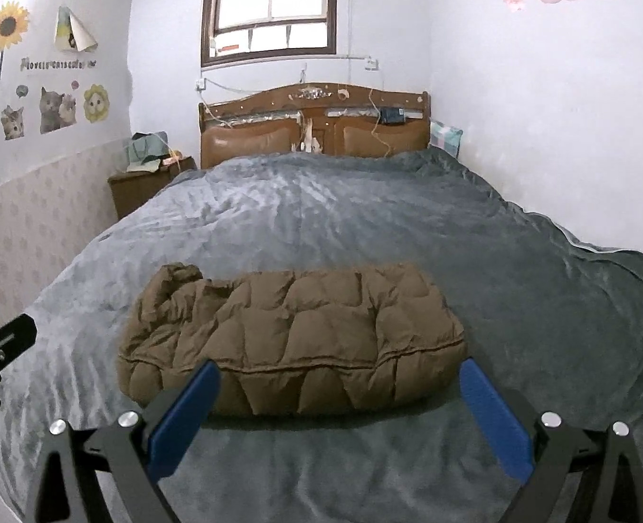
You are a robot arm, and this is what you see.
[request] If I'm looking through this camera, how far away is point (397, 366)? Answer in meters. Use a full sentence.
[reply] Point (397, 366) sits 0.338 meters from the camera.
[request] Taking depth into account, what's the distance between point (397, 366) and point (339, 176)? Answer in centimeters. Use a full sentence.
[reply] Point (397, 366) and point (339, 176) sit about 137.1 centimeters from each other.
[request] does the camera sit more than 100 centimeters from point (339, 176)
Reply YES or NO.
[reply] YES
